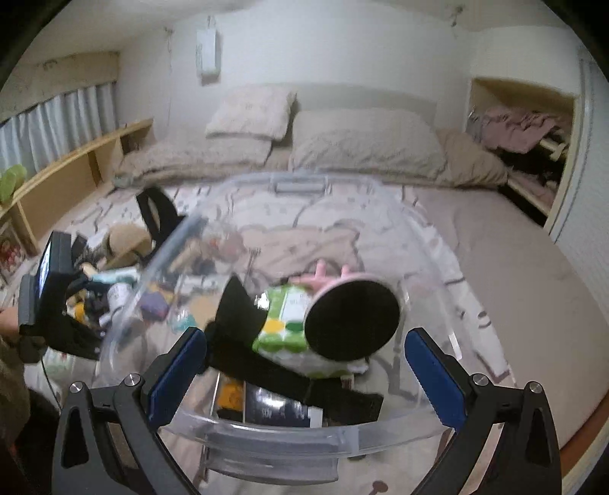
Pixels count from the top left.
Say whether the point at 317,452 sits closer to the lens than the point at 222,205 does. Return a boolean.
true
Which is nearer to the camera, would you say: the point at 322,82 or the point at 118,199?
The point at 322,82 and the point at 118,199 differ in depth, and the closer of them is the point at 118,199.
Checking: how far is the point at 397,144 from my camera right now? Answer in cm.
The distance between the lens and the point at 397,144 is 83 cm.
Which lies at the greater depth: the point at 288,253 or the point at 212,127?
Of the point at 288,253 and the point at 212,127, the more distant from the viewpoint is the point at 212,127.
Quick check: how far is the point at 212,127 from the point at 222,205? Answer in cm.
The vector from the point at 212,127 to the point at 222,205 has a length of 82 cm.
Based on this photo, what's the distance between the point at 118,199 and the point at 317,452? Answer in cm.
Going straight from the point at 118,199 to the point at 317,452 covers 118 cm.
